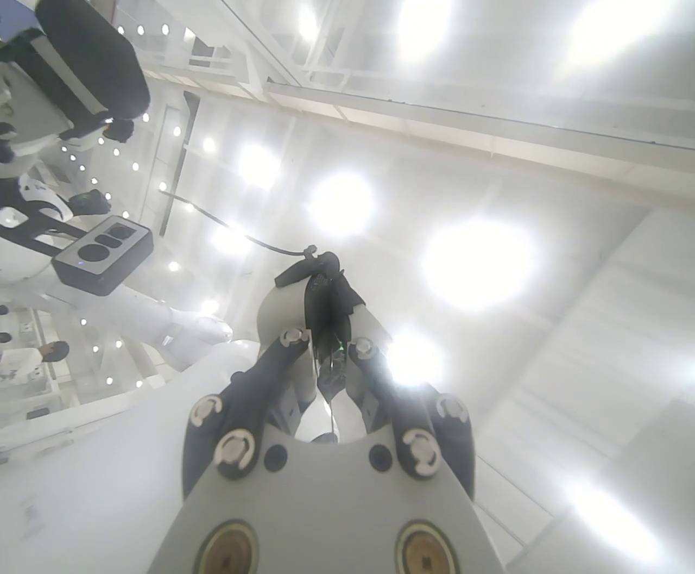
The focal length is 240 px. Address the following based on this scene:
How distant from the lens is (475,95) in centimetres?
193.7

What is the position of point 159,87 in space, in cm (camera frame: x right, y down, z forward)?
(-353.8, -399.5, 489.1)

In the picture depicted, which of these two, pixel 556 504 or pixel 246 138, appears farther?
pixel 246 138

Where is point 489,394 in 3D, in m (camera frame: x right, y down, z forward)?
(1.335, 0.943, 2.081)

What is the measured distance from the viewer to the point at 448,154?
2195 millimetres

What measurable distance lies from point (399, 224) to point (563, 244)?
131.5 cm

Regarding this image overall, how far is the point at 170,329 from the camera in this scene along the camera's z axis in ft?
1.67

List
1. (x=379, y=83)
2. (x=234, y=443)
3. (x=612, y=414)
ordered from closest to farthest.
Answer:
1. (x=234, y=443)
2. (x=612, y=414)
3. (x=379, y=83)

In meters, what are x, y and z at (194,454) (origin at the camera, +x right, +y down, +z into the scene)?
(-0.037, 0.044, 0.064)

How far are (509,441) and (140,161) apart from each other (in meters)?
7.53

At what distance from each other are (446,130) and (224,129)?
12.387 ft

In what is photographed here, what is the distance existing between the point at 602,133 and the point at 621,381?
1.48m

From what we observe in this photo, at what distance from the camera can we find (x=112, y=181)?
5.49 m

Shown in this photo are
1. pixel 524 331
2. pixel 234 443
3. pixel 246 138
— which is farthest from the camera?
pixel 246 138

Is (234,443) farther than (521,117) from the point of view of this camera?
No

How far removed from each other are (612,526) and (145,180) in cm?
761.2

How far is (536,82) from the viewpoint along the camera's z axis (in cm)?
177.7

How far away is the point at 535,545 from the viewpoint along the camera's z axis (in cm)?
159.7

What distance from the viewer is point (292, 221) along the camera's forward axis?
3.23m

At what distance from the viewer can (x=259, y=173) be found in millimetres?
3468

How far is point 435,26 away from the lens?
7.145 feet

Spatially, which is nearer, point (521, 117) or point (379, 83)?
point (521, 117)

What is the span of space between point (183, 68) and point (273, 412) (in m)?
5.72
